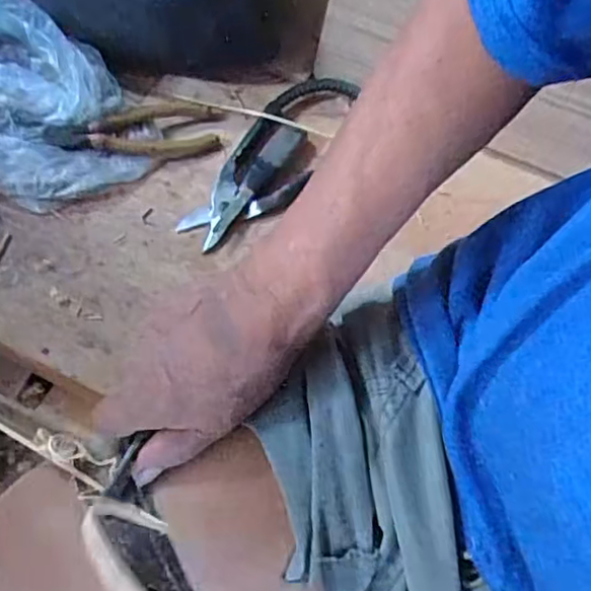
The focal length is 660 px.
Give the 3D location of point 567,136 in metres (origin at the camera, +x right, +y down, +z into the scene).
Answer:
(0.246, -0.145, 0.602)

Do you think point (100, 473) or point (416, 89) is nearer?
point (416, 89)

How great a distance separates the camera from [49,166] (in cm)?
55.0

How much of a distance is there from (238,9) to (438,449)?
0.474m

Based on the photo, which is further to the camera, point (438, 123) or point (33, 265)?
point (33, 265)

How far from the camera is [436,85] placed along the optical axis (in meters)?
0.315

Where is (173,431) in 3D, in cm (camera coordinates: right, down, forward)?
(-6.3, 7.0, 33.9)

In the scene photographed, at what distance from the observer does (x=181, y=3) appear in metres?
0.612

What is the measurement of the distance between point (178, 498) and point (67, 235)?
28.6 centimetres

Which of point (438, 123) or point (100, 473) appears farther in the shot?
point (100, 473)

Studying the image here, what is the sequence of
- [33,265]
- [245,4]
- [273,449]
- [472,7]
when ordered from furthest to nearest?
[245,4]
[33,265]
[273,449]
[472,7]

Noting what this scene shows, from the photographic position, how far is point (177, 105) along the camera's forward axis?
607mm

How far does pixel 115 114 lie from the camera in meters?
0.574

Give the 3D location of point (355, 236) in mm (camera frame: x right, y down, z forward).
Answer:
(30, -30, 329)

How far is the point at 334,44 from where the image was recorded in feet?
2.014

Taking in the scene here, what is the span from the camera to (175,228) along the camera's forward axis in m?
0.566

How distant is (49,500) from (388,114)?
27.3cm

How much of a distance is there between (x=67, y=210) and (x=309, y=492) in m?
0.345

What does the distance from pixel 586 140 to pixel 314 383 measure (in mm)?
403

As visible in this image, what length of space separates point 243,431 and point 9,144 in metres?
0.351

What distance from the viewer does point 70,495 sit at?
1.166ft

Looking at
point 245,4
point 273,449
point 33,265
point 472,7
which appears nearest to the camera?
point 472,7

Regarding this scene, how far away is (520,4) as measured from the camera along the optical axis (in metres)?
0.287
